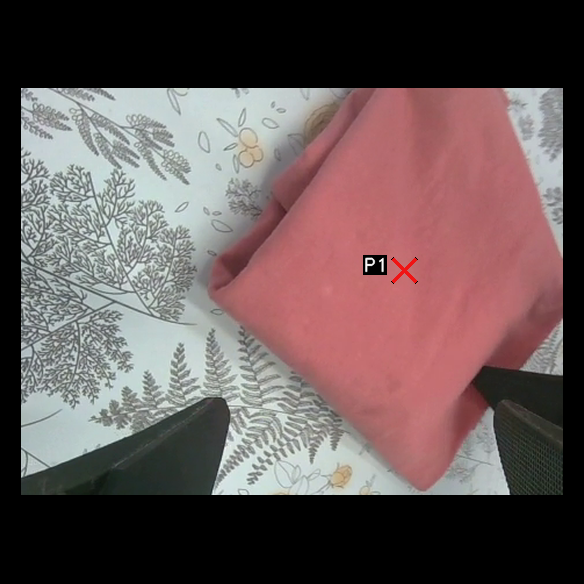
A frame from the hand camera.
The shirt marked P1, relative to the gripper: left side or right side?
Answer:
right
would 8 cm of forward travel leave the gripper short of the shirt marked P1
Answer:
Yes.
